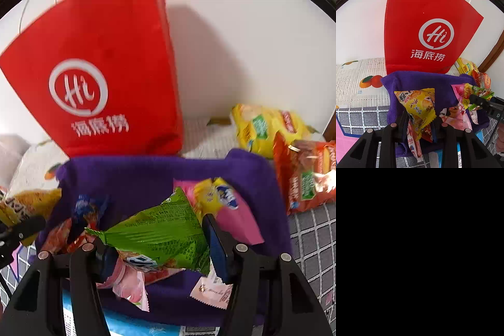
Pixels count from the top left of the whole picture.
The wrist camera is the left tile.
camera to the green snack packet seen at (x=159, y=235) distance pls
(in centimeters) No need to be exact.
8 centimeters
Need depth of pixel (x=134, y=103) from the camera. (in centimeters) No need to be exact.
17 centimeters
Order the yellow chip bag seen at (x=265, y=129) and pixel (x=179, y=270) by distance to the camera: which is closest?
Pixel (x=179, y=270)
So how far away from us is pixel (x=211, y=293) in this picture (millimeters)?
128 millimeters
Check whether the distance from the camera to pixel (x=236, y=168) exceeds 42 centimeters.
No
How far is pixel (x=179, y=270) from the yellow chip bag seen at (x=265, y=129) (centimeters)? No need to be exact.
24 centimeters
